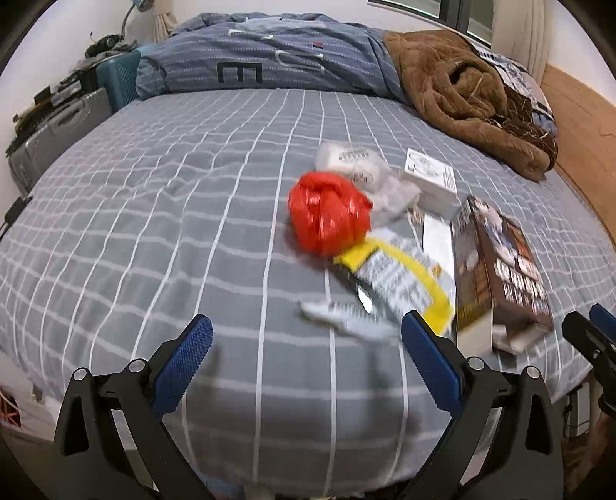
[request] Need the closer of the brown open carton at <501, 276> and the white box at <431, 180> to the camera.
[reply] The brown open carton is closer to the camera.
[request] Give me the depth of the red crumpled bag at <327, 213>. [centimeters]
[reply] 17.8 cm, roughly.
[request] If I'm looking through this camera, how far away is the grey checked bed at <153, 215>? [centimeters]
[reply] That's 21.7 cm.
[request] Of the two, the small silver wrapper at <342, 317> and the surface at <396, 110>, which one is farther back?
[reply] That's the surface at <396, 110>.
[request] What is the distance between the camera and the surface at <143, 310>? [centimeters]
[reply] I'd say 15.1 cm.
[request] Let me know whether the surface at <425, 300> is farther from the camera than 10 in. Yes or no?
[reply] No
